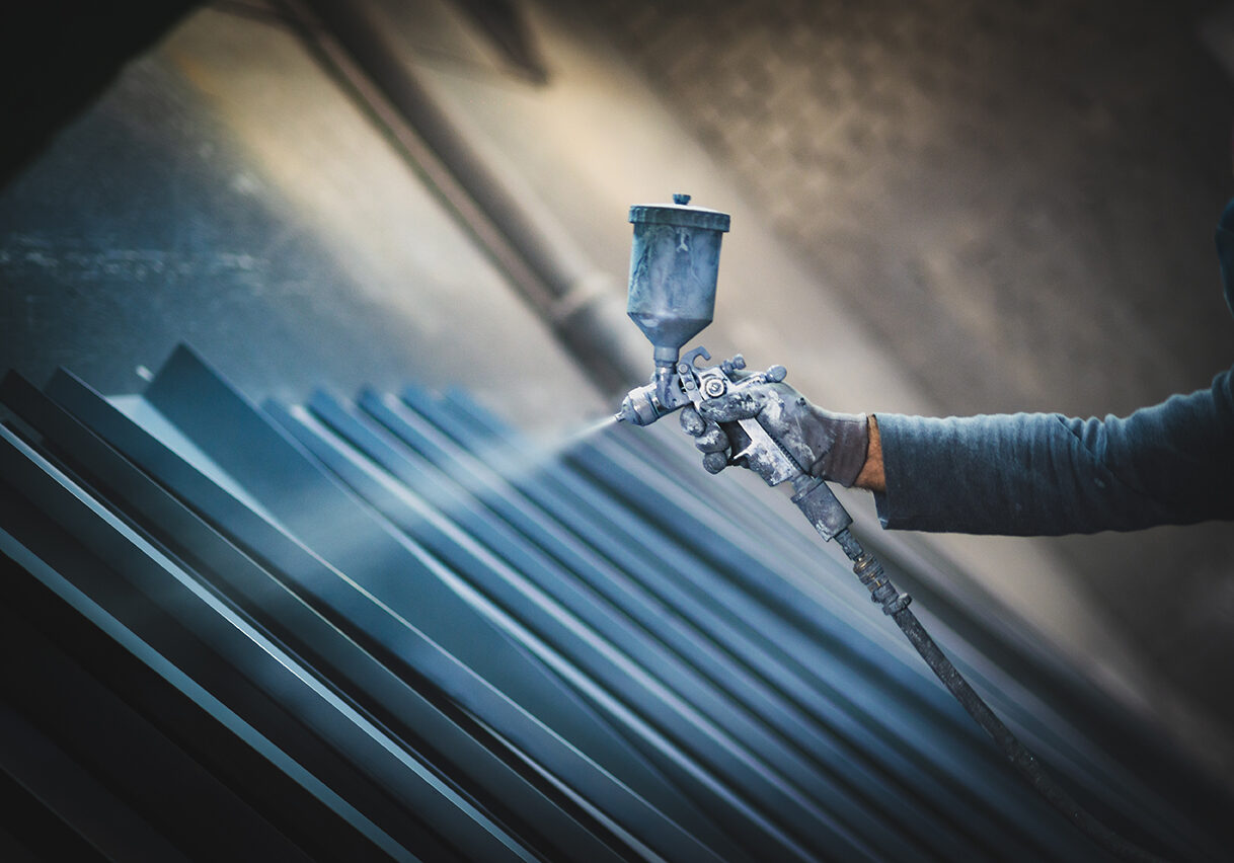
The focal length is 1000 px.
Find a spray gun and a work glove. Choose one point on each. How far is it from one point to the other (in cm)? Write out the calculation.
Spray gun: pixel (688, 380), depth ≈ 80.5 cm
Work glove: pixel (785, 425), depth ≈ 83.4 cm
Gap across the image ≈ 9.1 cm
Depth gap = 83.4 - 80.5 = 2.9 cm
Distance = √(gap across the image² + depth gap²) = √(9.1² + 2.9²) = 9.6 cm
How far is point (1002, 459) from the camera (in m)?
0.887
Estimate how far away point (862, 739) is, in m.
1.102
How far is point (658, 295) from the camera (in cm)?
77.5
